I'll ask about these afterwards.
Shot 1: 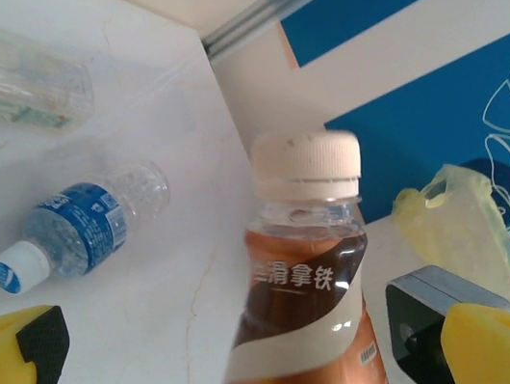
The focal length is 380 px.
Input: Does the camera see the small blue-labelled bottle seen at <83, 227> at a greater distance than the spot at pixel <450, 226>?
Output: nope
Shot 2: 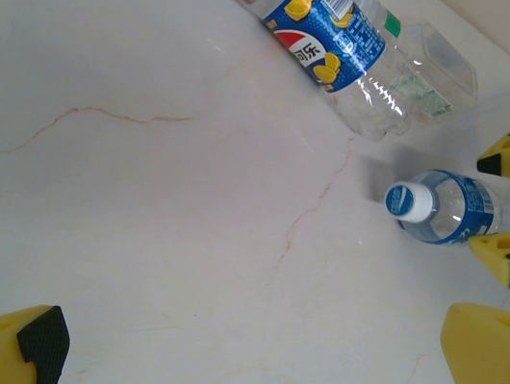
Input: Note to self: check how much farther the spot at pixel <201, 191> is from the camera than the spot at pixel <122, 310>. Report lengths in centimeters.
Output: 4.1 cm
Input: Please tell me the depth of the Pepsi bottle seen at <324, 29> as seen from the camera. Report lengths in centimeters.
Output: 26.2 cm
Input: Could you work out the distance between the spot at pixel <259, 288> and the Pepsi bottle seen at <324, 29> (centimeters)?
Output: 18.2 cm
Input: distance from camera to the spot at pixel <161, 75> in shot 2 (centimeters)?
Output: 23.5 cm
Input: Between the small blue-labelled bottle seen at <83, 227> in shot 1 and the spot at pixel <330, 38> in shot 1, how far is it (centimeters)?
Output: 54.7 cm
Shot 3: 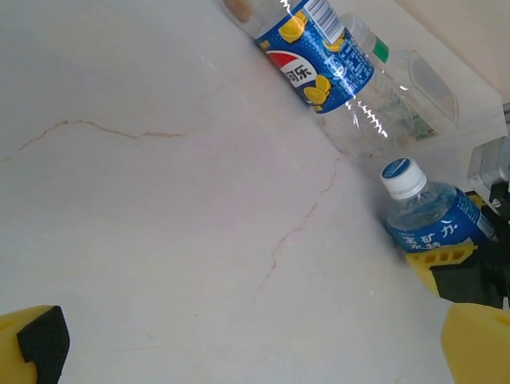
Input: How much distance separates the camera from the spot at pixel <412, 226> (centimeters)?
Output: 32.2 cm
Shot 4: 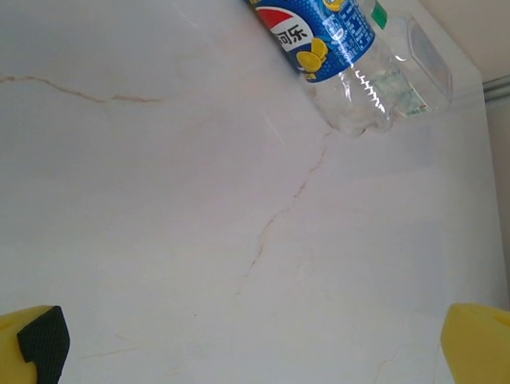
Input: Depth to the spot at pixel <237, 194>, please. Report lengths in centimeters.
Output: 23.4 cm
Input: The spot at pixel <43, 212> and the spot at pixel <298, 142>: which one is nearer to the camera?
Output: the spot at pixel <43, 212>
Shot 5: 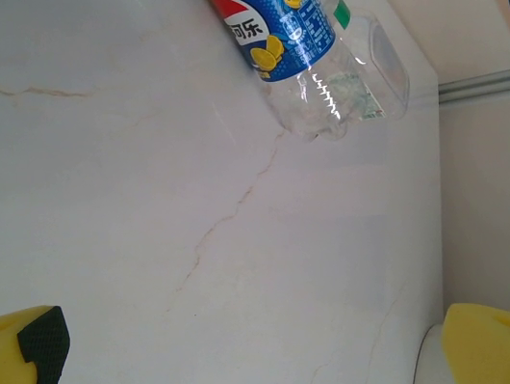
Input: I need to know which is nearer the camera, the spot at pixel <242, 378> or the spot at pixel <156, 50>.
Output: the spot at pixel <156, 50>
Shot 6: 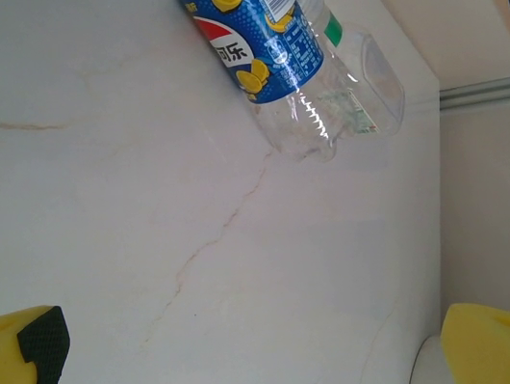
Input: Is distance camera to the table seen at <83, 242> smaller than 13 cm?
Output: nope
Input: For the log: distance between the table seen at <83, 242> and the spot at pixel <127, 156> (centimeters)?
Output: 4.9 cm
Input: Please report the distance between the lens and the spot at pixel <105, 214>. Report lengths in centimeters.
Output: 18.8 cm
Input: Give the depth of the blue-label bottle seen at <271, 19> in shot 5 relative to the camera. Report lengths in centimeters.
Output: 21.6 cm
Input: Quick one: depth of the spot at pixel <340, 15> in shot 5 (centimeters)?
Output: 27.9 cm
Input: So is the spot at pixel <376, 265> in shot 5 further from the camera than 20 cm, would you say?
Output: yep
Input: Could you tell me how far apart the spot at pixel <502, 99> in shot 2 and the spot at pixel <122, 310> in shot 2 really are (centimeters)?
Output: 60.9 cm
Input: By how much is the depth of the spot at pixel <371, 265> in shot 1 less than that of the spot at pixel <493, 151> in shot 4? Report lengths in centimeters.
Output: 26.6 cm
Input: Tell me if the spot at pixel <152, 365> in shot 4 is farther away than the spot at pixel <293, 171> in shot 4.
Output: nope
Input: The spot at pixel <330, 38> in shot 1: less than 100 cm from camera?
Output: yep
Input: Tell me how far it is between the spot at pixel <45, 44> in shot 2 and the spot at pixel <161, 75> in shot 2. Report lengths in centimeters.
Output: 6.6 cm
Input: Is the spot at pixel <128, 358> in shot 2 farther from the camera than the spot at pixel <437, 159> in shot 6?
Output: nope
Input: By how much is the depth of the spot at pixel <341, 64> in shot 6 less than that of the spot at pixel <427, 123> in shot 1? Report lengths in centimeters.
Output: 31.5 cm
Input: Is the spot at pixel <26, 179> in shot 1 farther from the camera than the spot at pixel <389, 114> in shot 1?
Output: nope
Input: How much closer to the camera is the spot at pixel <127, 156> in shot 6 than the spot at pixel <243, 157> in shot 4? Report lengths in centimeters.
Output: 4.4 cm
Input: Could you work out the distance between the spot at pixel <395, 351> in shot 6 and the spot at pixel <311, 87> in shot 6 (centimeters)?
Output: 37.8 cm
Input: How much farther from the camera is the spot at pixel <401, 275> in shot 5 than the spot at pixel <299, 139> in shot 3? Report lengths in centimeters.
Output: 17.2 cm
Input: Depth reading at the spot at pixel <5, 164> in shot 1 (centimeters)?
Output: 29.9 cm
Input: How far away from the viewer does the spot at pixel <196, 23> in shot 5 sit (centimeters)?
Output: 23.2 cm
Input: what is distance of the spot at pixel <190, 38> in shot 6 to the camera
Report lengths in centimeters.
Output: 23.3 cm
